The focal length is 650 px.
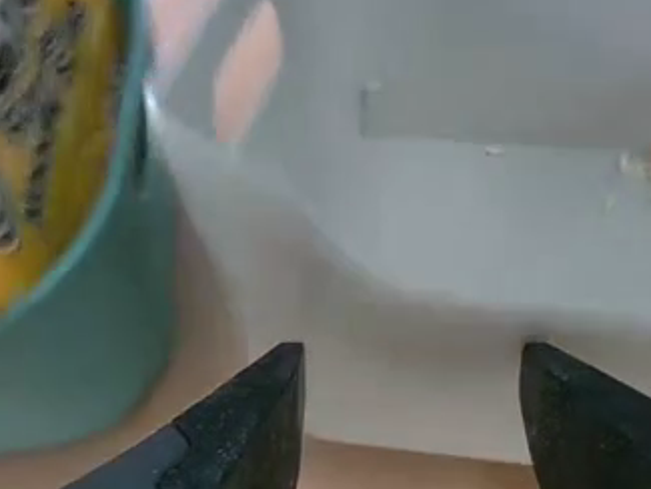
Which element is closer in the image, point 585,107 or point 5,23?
point 5,23

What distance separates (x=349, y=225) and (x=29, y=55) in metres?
0.11

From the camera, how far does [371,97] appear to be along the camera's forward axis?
0.775 ft

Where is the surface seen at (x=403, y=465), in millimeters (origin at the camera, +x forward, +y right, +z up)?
(173, 21, -60)

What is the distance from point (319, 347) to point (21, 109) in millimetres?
77

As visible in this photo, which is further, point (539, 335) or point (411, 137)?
point (411, 137)

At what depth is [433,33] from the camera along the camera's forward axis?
0.711ft

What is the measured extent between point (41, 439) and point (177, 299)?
57mm

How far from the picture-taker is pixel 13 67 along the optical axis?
13.2cm

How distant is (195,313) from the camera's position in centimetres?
20.8

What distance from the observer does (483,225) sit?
217mm

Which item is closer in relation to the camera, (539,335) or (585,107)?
(539,335)

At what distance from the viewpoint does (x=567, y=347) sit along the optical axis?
0.11 metres

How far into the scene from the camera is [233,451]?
68 millimetres

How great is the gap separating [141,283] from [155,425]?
0.05 metres

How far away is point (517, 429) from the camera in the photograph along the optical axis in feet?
0.44

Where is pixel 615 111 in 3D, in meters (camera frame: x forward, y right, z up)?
(0.226, 0.103, 0.047)

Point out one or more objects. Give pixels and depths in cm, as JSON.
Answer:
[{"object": "teal tray", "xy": [85, 337], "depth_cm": 14.3}]
